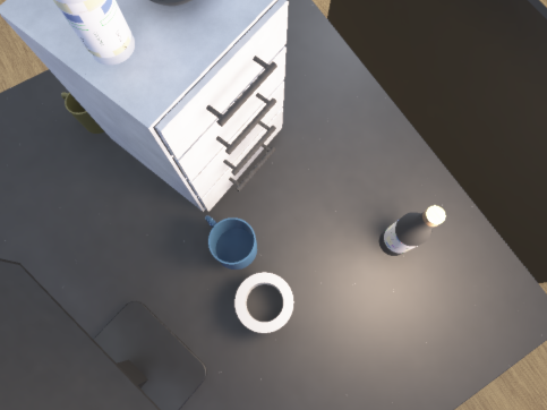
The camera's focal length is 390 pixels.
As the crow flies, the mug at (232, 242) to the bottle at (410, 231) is thirty-six centimetres.
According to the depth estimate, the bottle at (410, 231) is sixty-eight centimetres from the camera.
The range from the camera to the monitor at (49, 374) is forty-eight centimetres.
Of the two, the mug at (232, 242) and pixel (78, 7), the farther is the mug at (232, 242).
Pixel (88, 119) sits eighty-five centimetres from the camera.
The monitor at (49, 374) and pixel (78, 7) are forty-three centimetres apart.
